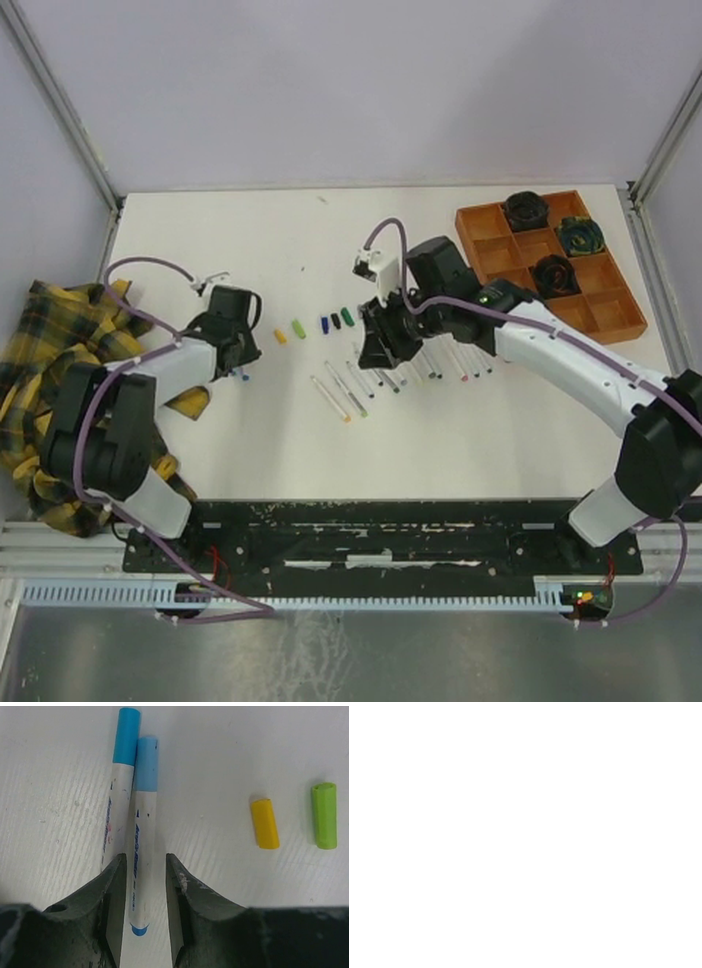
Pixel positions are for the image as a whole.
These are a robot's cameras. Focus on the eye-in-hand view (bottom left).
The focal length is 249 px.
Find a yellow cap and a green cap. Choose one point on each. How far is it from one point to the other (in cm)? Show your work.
Yellow cap: at (266, 823), depth ≈ 15.3 cm
Green cap: at (323, 824), depth ≈ 15.5 cm
Gap in the image plane ≈ 3.8 cm
Depth gap = 15.5 - 15.3 = 0.2 cm
Total distance = √(gap in the image plane² + depth gap²) = √(3.8² + 0.2²) = 3.8 cm
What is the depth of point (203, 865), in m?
0.163
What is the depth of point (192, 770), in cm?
15.2
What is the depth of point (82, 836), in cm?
15.4
